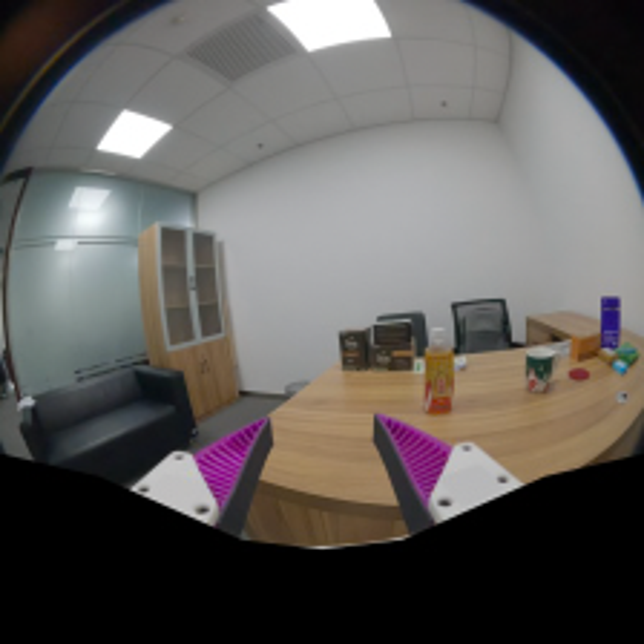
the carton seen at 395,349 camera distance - 0.82 meters
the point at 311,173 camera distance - 2.02 meters
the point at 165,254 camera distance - 1.72 meters
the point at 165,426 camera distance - 1.29 meters
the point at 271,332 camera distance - 2.38 meters
